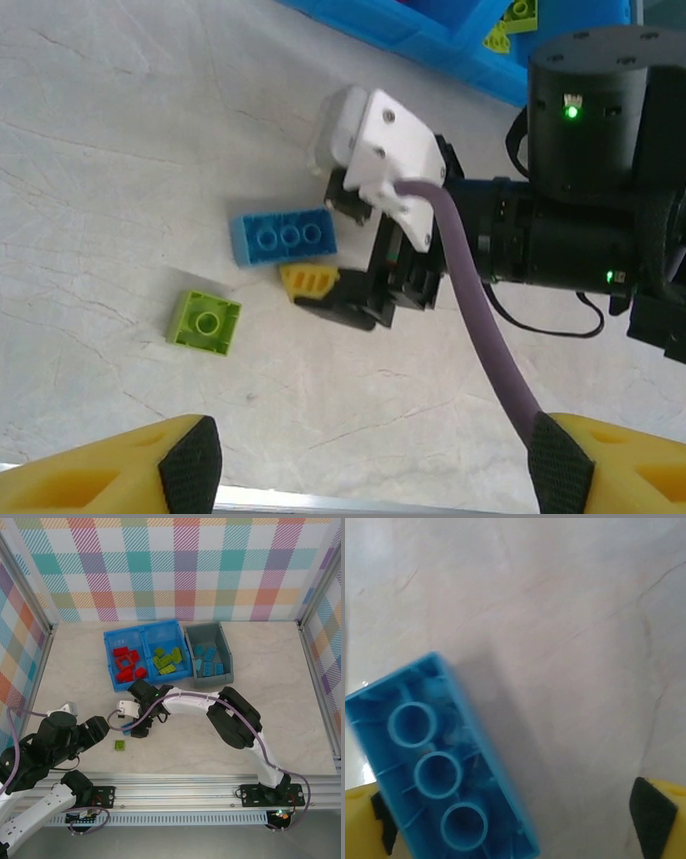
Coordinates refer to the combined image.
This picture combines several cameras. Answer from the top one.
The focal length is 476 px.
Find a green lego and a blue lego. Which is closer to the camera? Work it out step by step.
Green lego: at (206, 321), depth ≈ 27.1 cm
Blue lego: at (283, 234), depth ≈ 30.4 cm
Comparison: 27.1 < 30.4
Answer: green lego
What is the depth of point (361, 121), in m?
0.21
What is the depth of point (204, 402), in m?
0.28
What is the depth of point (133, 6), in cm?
27.8
